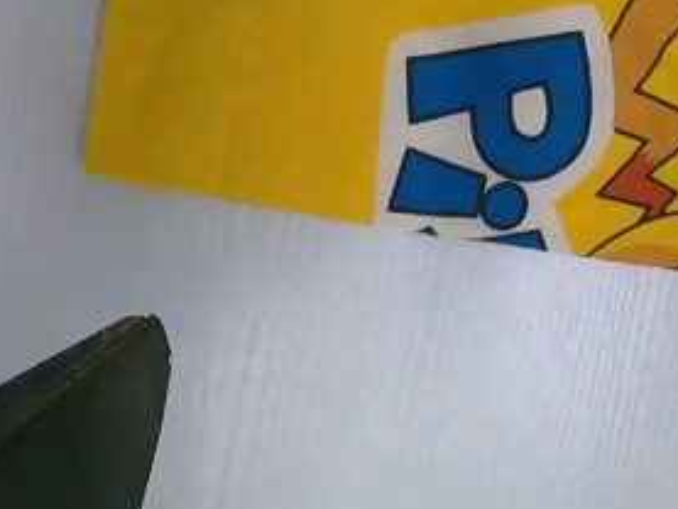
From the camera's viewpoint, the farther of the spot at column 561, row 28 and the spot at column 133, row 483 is the spot at column 561, row 28.
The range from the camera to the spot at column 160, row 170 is 327 mm.
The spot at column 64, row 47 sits 317 mm from the camera.
